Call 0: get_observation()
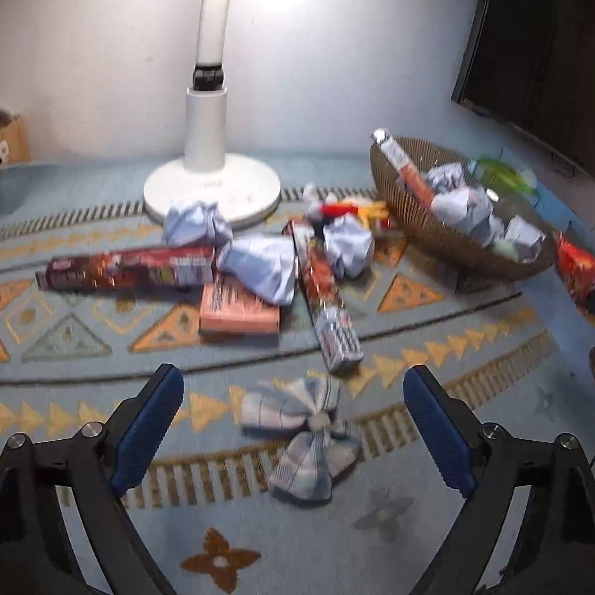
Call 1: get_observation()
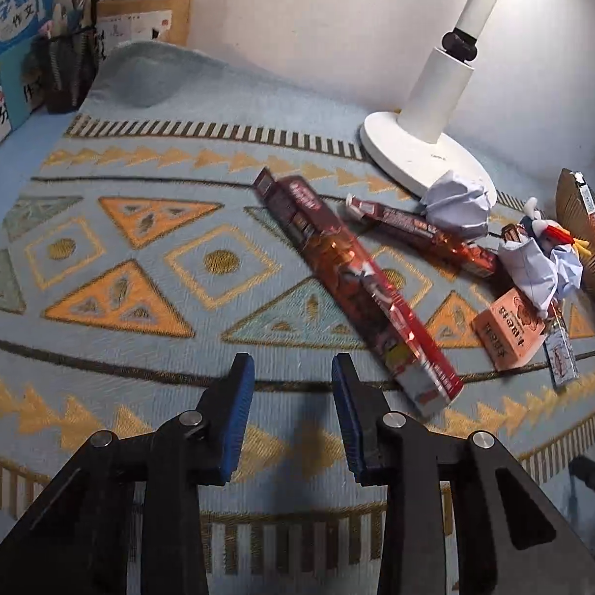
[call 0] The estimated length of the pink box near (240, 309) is 5.6 centimetres.
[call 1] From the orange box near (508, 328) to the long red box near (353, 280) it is 10.8 centimetres.
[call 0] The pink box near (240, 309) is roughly 3.6 centimetres across.
